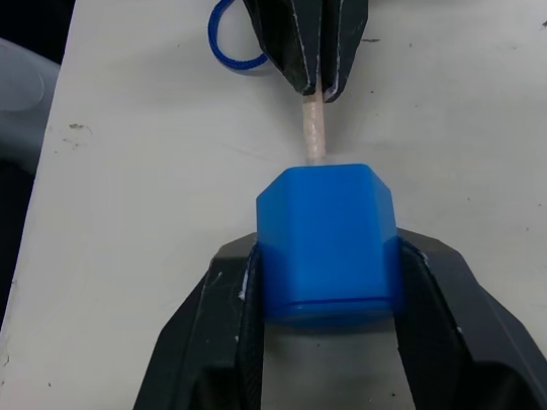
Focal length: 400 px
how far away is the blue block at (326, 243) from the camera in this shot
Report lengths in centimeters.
7.8cm from the camera.
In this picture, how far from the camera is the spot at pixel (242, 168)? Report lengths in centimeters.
Maybe 11.1cm.
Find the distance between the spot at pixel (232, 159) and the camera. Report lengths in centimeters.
That's 11.3cm.
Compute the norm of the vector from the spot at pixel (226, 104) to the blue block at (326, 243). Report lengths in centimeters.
Somewhere around 6.2cm.
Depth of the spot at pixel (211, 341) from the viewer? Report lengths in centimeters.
Maybe 6.1cm.
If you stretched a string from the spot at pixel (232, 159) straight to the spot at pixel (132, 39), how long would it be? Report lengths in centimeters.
About 6.0cm, straight-line.
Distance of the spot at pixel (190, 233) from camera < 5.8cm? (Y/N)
N.
